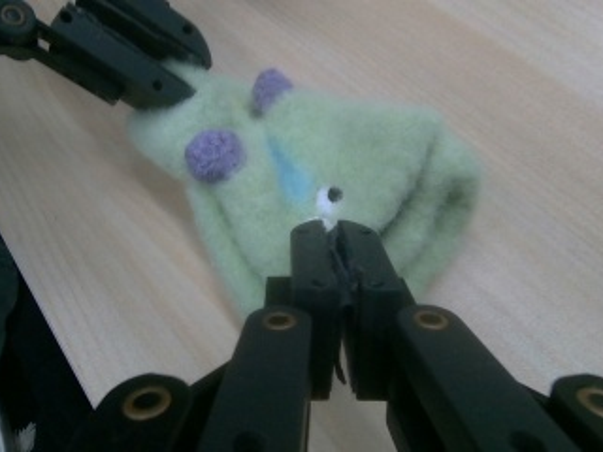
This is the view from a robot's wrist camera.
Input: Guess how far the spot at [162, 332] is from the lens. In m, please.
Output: roughly 0.136 metres
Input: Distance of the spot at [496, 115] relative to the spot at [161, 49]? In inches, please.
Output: roughly 4.5 inches
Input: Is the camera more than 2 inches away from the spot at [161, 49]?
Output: yes
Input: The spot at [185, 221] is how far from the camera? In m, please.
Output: roughly 0.150 metres
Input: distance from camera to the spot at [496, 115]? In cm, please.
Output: roughly 14.6 centimetres
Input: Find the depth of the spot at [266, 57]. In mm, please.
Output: roughly 172 millimetres
